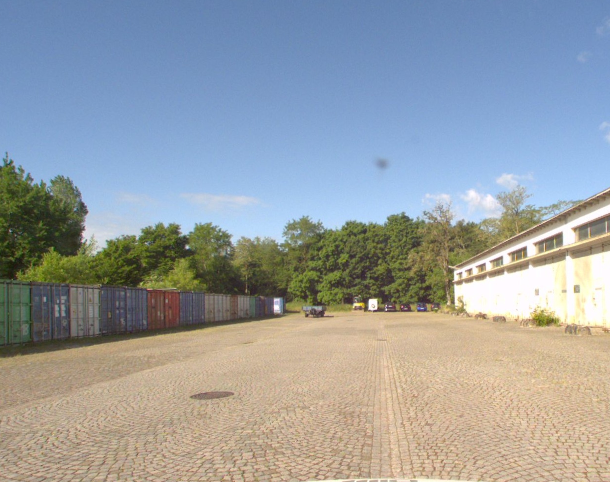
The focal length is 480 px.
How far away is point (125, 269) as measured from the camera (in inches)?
2870

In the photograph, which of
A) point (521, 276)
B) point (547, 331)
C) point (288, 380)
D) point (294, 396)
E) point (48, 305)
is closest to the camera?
point (294, 396)

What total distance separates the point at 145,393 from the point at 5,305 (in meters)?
13.3

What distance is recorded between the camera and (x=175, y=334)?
2897cm

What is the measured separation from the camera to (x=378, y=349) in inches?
623

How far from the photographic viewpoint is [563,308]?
23.3 meters

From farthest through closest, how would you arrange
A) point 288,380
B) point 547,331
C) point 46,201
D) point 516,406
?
point 46,201 > point 547,331 > point 288,380 > point 516,406

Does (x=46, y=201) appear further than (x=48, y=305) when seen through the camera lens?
Yes

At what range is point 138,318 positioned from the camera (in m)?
29.4

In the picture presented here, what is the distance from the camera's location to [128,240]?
78488 mm

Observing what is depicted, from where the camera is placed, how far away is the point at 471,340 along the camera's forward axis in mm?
16606

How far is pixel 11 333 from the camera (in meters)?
19.6

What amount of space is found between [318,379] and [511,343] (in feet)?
26.6

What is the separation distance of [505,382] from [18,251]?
49.5 m

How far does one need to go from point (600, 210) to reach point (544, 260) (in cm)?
776

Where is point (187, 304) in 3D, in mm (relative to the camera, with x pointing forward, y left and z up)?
(36955, 8449, -4818)

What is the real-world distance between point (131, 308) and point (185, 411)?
2293 cm

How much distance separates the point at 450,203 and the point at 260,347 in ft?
158

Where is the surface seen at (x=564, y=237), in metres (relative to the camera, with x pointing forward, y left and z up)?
(22.93, -13.35, 0.26)

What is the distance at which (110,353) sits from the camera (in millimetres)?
17522

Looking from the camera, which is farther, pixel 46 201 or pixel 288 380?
pixel 46 201

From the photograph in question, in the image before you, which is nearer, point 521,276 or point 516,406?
point 516,406

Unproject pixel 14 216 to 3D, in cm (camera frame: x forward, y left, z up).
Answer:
(4789, 2557, 181)
